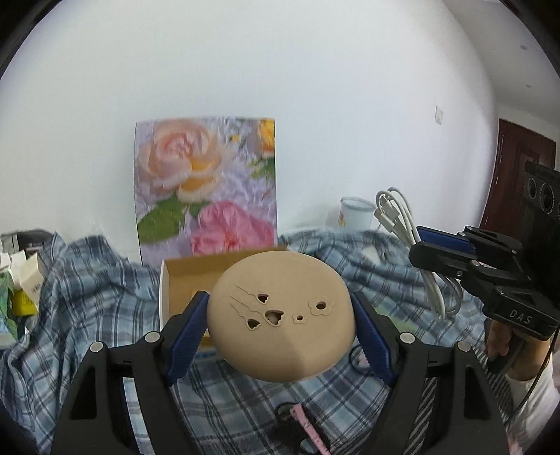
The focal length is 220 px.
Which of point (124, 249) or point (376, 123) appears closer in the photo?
point (124, 249)

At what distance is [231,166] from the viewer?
0.413 m

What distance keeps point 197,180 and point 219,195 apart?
54 mm

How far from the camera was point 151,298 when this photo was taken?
296 millimetres

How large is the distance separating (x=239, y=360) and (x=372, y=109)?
779mm

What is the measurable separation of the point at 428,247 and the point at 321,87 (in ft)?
1.854

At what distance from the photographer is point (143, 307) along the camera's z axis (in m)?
0.284

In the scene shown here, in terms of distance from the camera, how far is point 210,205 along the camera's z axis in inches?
16.13

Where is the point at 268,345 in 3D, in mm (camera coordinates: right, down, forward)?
(-5, 49, 87)

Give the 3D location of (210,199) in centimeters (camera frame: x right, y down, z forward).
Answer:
(-13.8, -7.3, 40.8)

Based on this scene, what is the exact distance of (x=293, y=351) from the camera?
85 millimetres

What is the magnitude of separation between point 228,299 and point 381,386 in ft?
0.808

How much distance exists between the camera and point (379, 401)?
184 millimetres

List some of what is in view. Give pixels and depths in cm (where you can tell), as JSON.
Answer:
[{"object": "blue plaid cloth", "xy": [87, 280]}, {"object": "open cardboard box", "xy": [188, 276], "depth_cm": 36.2}]

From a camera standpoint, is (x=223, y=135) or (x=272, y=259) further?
(x=223, y=135)

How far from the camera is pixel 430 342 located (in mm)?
255

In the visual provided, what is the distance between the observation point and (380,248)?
20.95 inches

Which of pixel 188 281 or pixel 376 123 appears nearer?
pixel 188 281
